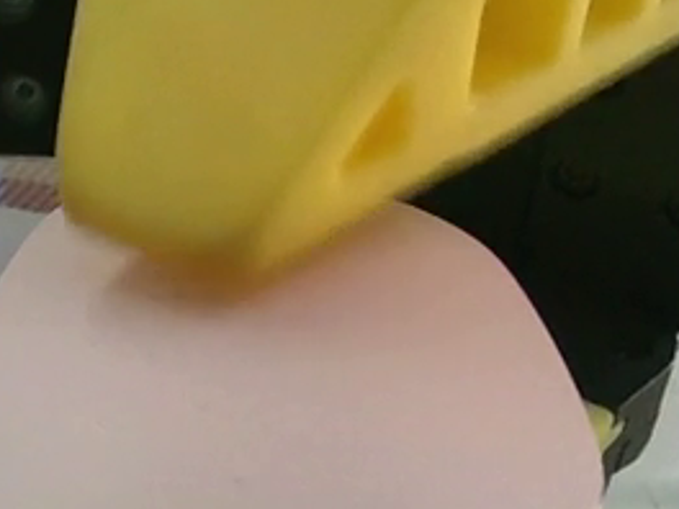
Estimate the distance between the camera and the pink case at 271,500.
5.4cm

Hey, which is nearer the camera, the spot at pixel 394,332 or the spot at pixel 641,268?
the spot at pixel 394,332

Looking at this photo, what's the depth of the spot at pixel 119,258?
7.0cm

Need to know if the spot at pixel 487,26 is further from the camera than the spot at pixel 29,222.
no

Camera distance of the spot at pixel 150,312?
6.5cm

